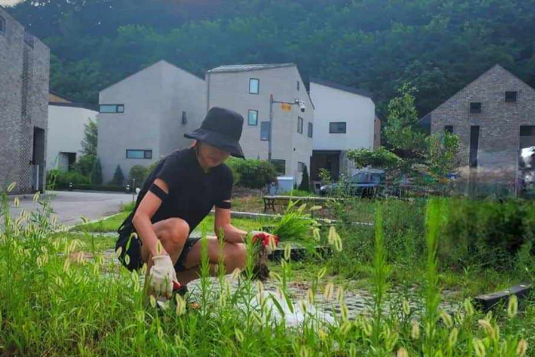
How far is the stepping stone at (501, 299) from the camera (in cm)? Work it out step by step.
Edge pixels: (473, 305), (531, 288)
Physical size: about 40.2 cm
Size in the image = sqrt((531 - 473)^2 + (305 - 288)^2) = 60 px
Focal length: about 570 px
Distance from the camera = focal length * physical size / size in the image = 570 * 40.2 / 60 = 381.9 cm
